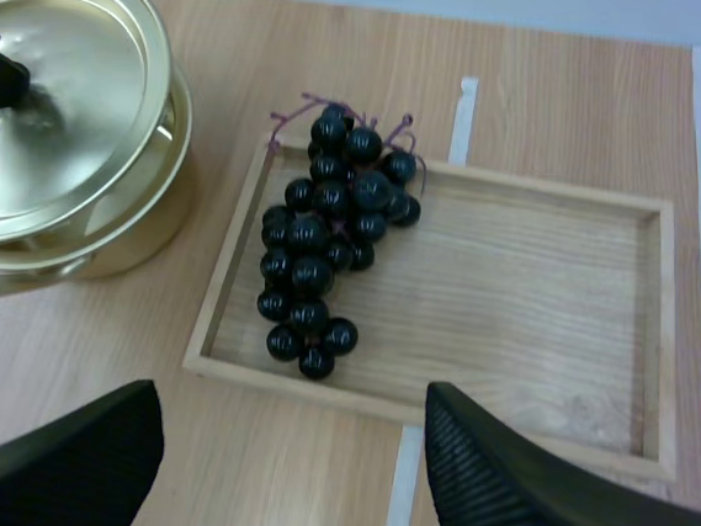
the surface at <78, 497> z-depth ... 8 centimeters
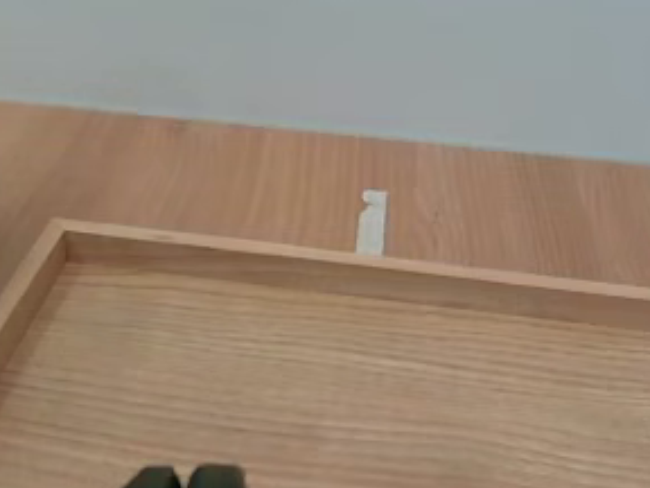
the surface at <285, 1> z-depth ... 45 centimeters
